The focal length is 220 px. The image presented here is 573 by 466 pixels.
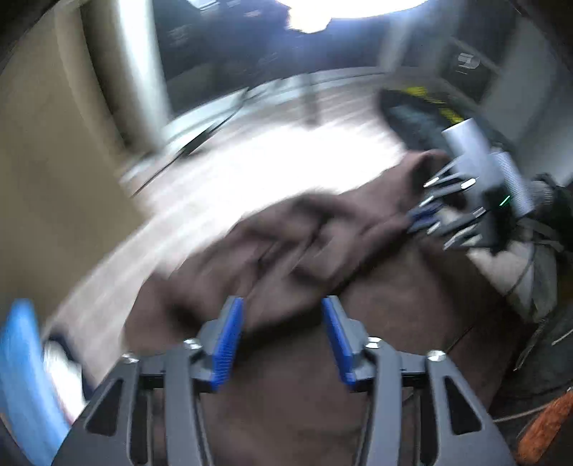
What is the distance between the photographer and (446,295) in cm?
23.1

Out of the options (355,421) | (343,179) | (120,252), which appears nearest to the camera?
(355,421)

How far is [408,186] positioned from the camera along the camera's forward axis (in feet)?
0.81

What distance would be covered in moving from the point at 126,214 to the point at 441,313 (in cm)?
42.7

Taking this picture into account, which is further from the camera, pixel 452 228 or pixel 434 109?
pixel 434 109

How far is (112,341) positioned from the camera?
18.6cm

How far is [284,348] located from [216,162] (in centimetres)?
27.0

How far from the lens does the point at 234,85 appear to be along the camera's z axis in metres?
0.36

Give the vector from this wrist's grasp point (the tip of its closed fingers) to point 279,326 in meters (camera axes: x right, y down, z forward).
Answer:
(-0.003, 0.048, 0.072)

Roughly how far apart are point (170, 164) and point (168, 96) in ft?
0.46

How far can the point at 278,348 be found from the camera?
19.7cm

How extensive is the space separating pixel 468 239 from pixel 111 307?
1.383 ft

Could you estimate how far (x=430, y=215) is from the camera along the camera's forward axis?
0.22 m

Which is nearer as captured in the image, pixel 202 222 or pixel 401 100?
pixel 202 222

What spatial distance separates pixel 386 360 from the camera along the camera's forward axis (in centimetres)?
6.5

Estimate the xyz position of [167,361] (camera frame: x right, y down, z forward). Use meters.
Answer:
(-0.042, 0.044, 0.063)

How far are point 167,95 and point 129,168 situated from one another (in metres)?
0.15

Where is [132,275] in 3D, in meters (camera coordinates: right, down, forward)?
(-0.188, 0.043, 0.227)

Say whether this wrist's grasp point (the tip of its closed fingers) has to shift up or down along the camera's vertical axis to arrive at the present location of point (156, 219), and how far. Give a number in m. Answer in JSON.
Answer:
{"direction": "up", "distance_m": 0.063}

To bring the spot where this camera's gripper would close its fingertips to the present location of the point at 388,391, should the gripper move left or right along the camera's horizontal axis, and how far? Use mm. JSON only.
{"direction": "right", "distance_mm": 33}

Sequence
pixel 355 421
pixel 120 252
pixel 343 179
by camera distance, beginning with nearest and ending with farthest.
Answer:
1. pixel 355 421
2. pixel 120 252
3. pixel 343 179

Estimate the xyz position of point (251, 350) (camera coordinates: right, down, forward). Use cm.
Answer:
(-3.0, 10.6, 19.4)

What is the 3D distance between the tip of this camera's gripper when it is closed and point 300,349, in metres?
0.10

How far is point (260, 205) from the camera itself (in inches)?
10.97

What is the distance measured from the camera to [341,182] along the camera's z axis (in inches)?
12.21

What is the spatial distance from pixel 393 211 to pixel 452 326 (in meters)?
0.18

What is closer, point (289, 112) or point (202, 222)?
point (202, 222)
